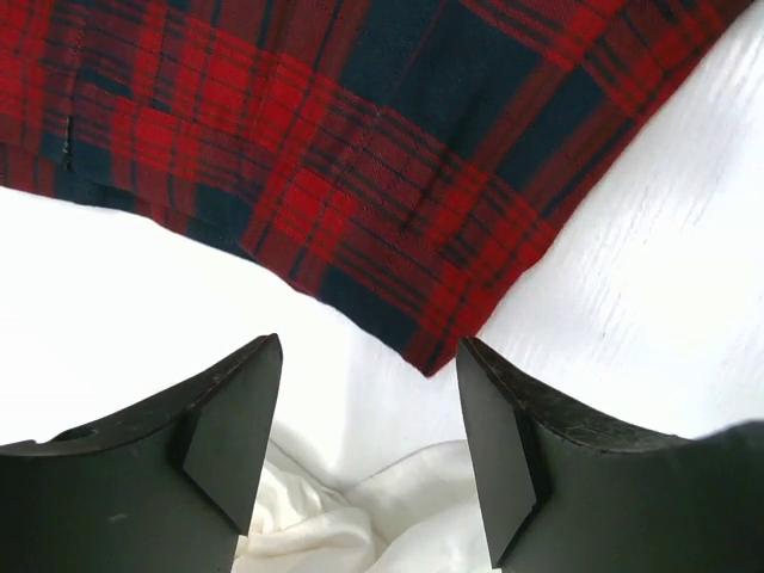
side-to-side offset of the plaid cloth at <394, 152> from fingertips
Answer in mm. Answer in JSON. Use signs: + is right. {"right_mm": 11}
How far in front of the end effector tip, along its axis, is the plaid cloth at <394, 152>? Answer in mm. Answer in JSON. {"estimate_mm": 78}
